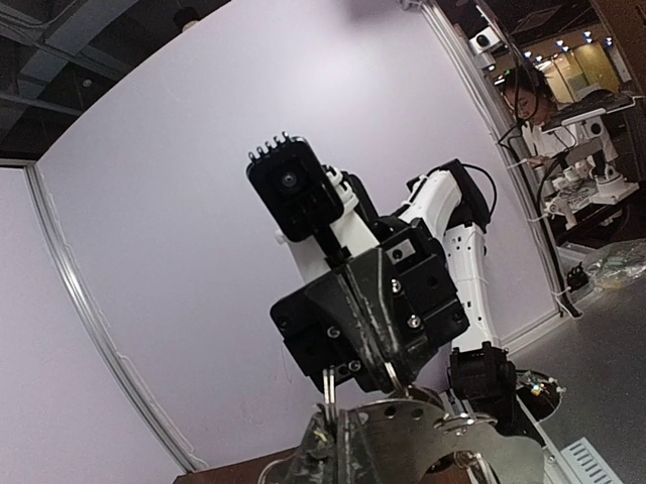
Give me the direct distance from the surface at <555, 44> to the surface at <365, 308>. No need to be exact.
469 centimeters

Where along the depth axis is the surface at <555, 44>, counting from the camera? No need to be exact.
Roughly 300 centimeters.

If I'm looking through this camera, how far away is the surface at <425, 430>? No need to be exact.
Roughly 10 centimeters.

I need to know which is nearer the camera, the surface at <365, 308> or the surface at <318, 335>.
It looks like the surface at <365, 308> is nearer.

How far off is the surface at <155, 339> from whoever took this picture? No need to be exact.
Its depth is about 71 centimeters.

Please give distance of the surface at <425, 430> from the surface at <468, 101>. No need to be exact.
About 64 centimeters, straight-line.

Depth of the surface at <468, 101> from the viewer? No need to be exact.
Close to 58 centimeters.

